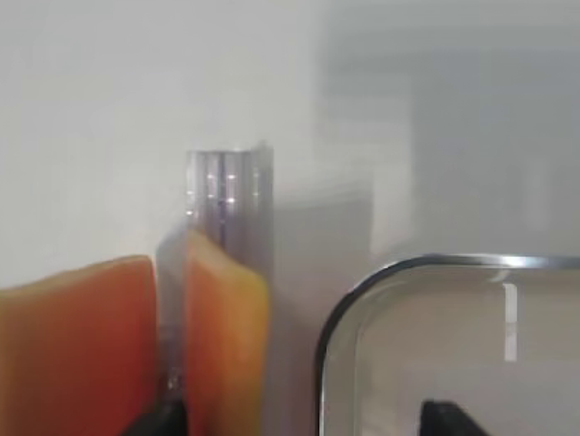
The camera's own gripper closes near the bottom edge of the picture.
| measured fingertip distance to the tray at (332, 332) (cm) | 7.2 |
